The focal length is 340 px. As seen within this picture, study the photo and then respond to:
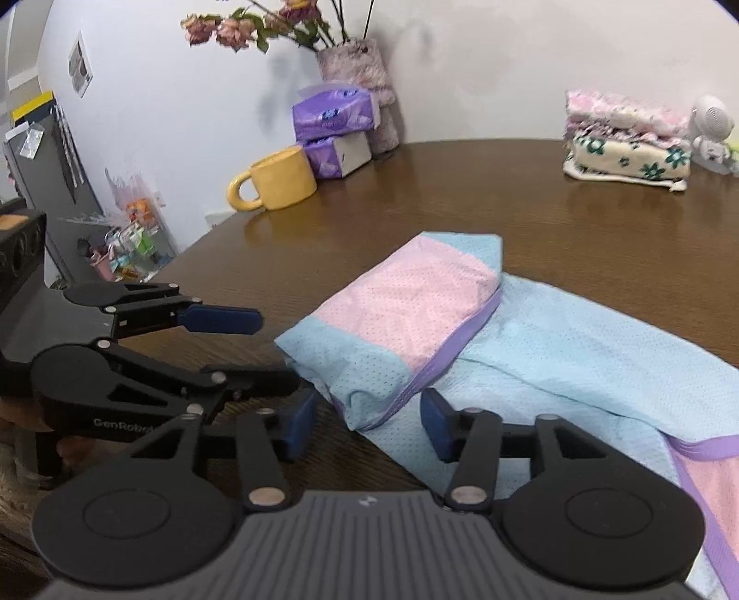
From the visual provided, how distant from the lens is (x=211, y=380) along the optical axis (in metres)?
0.145

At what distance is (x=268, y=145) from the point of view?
34.85 inches

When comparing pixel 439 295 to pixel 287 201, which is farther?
pixel 287 201

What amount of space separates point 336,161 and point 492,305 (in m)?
0.427

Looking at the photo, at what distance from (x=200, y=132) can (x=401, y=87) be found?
76.8 cm

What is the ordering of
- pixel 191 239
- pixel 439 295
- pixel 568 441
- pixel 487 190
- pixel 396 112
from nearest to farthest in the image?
pixel 568 441
pixel 439 295
pixel 487 190
pixel 396 112
pixel 191 239

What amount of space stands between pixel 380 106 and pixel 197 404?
0.634 metres

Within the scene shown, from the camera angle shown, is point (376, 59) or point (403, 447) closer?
point (403, 447)

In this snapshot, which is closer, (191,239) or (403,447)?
(403,447)

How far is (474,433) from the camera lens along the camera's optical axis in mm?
84

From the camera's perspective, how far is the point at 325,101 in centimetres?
49.3

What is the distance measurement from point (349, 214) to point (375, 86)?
0.332 metres

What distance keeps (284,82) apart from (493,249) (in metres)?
0.809

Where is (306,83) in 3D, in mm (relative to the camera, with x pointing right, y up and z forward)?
(-152, 557, 699)

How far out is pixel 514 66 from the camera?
47.3cm

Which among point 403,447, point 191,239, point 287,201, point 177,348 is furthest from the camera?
point 191,239

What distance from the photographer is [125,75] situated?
943mm

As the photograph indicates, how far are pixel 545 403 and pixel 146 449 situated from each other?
16.2cm

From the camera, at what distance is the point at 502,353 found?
0.176m

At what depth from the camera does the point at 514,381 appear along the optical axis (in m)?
0.163

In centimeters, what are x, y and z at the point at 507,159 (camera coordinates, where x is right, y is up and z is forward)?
(20.9, 23.1, 45.6)

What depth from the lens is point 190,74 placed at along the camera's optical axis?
2.692ft

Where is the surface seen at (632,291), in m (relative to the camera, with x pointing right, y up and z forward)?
(0.188, 0.014, 0.194)
